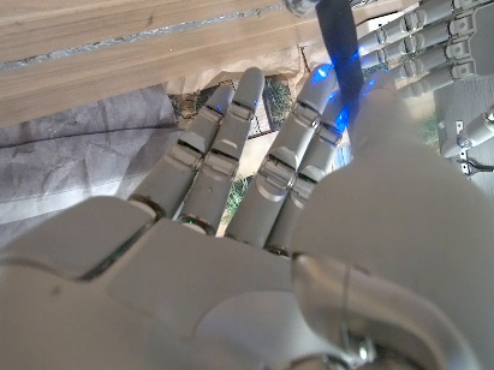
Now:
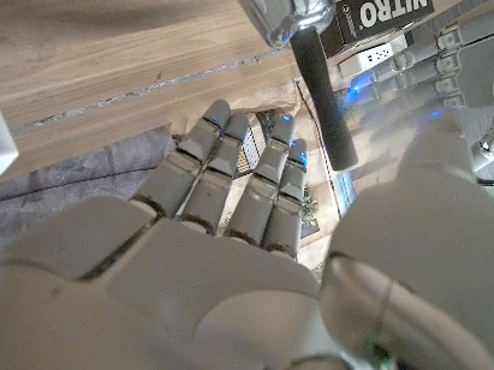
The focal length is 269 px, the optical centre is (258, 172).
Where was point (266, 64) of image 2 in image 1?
[269, 20]
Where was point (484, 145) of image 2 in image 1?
[490, 117]
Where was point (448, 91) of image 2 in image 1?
[459, 57]
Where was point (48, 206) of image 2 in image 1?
[40, 158]
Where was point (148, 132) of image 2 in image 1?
[143, 90]
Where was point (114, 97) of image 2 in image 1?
[103, 41]
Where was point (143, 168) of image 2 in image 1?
[138, 127]
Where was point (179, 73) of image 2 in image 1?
[173, 20]
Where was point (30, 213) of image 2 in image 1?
[22, 164]
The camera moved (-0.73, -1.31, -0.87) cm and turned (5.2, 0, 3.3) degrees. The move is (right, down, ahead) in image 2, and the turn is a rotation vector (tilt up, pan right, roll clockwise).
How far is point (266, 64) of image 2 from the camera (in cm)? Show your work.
Match in image 1: (269, 20)
Lens distortion: small, but non-square pixels can throw off triangulation
Depth by eye ≈ 40.8 cm
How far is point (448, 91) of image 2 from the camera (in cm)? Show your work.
Match in image 1: (459, 57)
Lens distortion: small, but non-square pixels can throw off triangulation
Depth by eye ≈ 28.4 cm
